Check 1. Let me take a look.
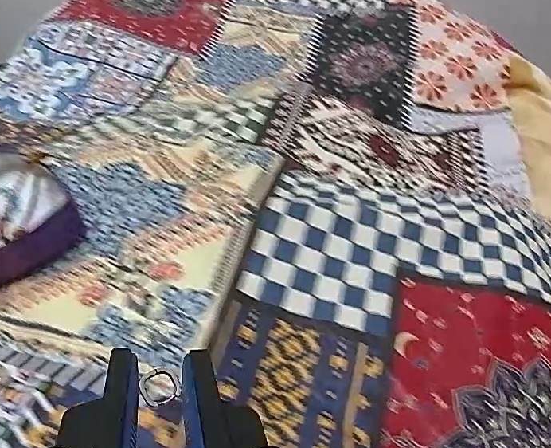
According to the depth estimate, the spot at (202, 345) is 22.9 centimeters from the camera.
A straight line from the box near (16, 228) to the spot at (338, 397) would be 22.6 centimeters long.
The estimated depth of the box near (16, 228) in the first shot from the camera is 29.1 centimeters.
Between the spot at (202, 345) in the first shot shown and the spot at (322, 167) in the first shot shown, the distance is 21.4 centimeters.
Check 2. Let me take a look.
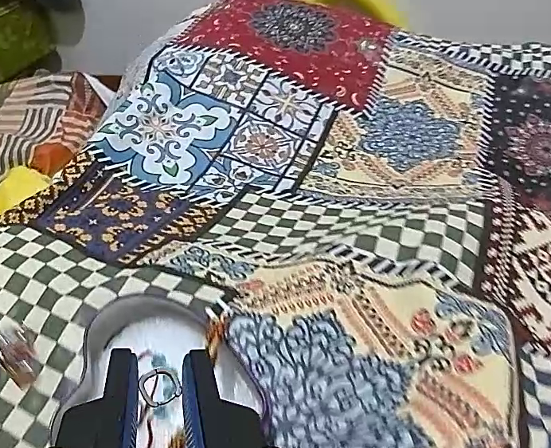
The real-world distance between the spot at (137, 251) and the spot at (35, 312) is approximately 8.9 centimeters.
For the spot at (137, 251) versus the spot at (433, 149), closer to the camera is the spot at (137, 251).
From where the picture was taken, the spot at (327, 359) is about 24.9 centimeters away.
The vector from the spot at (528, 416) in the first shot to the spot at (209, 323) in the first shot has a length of 17.8 centimeters.
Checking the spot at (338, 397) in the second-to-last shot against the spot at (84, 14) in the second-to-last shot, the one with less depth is the spot at (338, 397) in the second-to-last shot.
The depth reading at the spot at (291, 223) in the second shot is 38.7 centimeters.
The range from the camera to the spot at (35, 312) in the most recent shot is 26.6 centimeters.
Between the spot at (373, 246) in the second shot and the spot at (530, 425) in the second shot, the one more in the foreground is the spot at (530, 425) in the second shot.
